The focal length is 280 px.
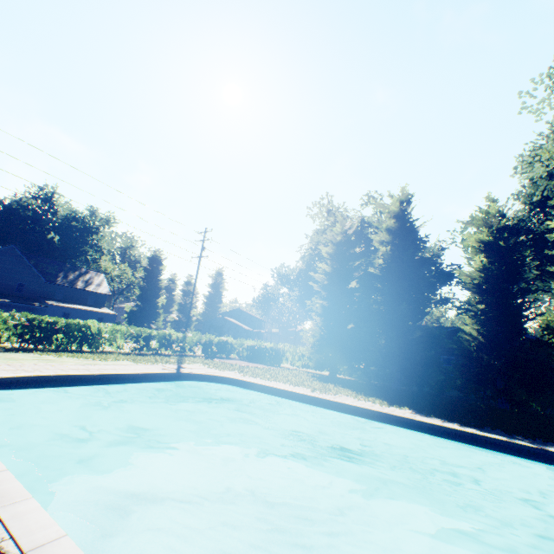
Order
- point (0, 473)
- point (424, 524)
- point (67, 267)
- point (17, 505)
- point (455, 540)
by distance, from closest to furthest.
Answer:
point (17, 505), point (0, 473), point (455, 540), point (424, 524), point (67, 267)

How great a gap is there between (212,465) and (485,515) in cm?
884

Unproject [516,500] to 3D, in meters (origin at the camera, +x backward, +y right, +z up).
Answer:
(-7.73, 6.68, -6.24)

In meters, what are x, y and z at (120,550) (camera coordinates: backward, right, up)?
(-5.91, -3.34, -5.85)

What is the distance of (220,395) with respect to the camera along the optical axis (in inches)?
539

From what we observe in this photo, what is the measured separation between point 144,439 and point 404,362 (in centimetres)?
1503

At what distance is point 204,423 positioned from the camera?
13.4 meters

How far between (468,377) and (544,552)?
8.97 metres

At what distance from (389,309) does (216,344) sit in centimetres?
1547

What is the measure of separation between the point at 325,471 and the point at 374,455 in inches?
79.9

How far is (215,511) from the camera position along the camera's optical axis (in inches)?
300

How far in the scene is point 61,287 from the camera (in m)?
46.3

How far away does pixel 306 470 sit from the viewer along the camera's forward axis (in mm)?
10766

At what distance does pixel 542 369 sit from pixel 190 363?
1906 centimetres

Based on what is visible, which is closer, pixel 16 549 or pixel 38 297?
pixel 16 549

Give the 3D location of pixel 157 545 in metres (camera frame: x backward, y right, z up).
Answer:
(-6.15, -2.64, -5.97)

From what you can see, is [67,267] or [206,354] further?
[67,267]

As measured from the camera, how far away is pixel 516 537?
7.47 meters

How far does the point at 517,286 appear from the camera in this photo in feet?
98.1

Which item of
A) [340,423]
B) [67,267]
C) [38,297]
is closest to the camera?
[340,423]

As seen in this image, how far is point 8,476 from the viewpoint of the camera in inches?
128

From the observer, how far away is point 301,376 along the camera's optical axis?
60.3 feet

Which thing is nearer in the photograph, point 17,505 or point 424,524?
point 17,505
